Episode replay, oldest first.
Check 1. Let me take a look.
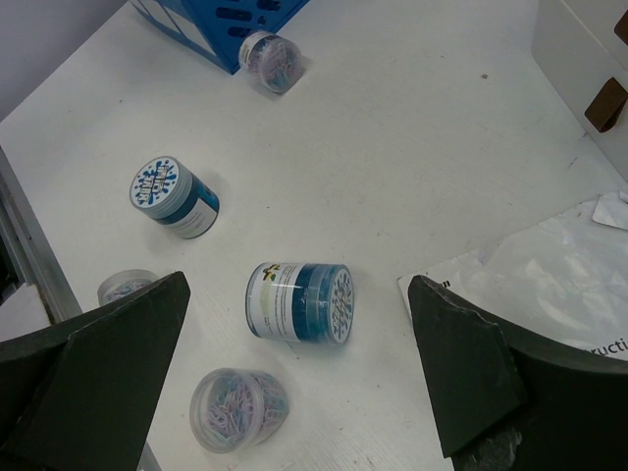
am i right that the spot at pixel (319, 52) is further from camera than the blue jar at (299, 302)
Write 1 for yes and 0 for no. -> 1
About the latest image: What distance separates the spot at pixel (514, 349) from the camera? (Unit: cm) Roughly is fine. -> 8
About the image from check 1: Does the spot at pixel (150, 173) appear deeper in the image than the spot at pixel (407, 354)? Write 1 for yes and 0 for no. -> 1
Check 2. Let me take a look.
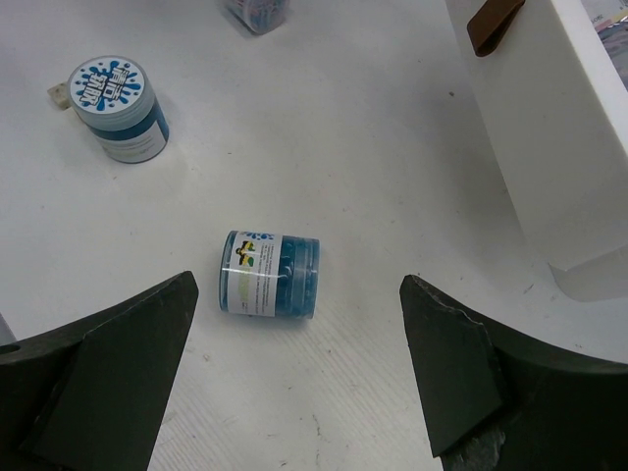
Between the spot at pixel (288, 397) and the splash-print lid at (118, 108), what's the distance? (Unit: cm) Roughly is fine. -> 27
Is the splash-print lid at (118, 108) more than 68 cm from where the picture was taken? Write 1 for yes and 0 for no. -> 0
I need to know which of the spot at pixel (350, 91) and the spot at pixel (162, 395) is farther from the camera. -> spot at pixel (350, 91)
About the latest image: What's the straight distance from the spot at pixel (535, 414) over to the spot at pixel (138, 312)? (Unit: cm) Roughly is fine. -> 9
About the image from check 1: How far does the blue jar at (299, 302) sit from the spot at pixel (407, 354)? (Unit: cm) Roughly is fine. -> 10
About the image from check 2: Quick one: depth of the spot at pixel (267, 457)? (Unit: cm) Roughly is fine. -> 29
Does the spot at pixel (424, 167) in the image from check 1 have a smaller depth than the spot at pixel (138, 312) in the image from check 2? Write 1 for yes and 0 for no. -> 0
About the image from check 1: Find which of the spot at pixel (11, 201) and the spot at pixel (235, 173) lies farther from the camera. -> spot at pixel (11, 201)
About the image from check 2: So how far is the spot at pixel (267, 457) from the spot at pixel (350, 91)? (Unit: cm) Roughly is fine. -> 36
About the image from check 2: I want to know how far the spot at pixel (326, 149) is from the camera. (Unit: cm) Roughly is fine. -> 39
